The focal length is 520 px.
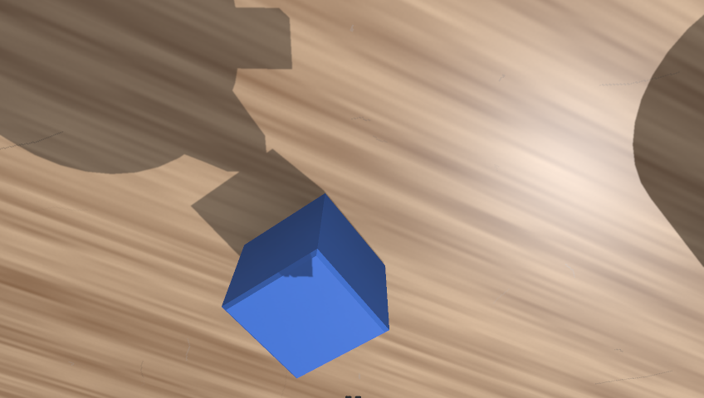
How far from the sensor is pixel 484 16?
0.437 ft

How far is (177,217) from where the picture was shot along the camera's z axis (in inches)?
6.41

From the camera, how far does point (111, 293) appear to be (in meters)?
0.177

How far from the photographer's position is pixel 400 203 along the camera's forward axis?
15.9 cm

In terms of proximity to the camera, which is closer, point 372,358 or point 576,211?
point 576,211

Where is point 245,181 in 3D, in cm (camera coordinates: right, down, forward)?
(-3.2, -0.5, 15.7)

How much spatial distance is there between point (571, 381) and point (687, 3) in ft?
0.435

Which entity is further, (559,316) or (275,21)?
(559,316)

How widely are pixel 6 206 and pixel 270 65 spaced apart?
0.097 m

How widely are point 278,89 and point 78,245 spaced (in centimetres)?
8.6

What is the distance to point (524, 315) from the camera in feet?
0.586

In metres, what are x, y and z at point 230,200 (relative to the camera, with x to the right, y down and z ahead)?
(-0.037, 0.000, 0.160)

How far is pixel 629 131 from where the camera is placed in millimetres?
147

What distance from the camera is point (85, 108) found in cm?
14.7

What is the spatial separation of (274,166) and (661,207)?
0.118 m

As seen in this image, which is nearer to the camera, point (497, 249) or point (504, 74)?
point (504, 74)

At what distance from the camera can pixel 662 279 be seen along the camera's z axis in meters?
0.170
